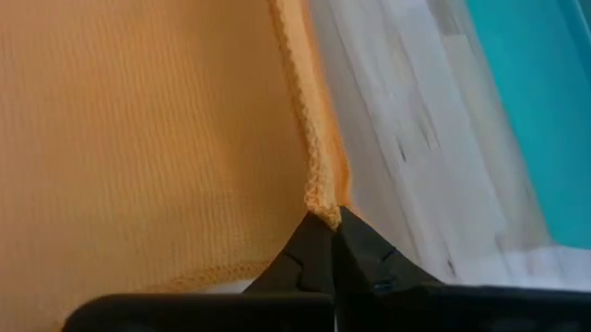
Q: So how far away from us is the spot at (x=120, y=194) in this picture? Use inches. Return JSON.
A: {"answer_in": 4.8}
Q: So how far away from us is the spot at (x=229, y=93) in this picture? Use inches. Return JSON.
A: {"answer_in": 5.8}
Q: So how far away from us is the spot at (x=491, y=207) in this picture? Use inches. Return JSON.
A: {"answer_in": 10.1}
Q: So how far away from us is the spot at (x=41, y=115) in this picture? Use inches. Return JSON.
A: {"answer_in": 4.6}
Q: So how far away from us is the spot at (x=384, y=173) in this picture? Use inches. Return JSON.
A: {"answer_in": 8.1}
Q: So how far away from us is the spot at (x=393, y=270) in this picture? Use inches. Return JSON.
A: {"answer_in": 2.6}
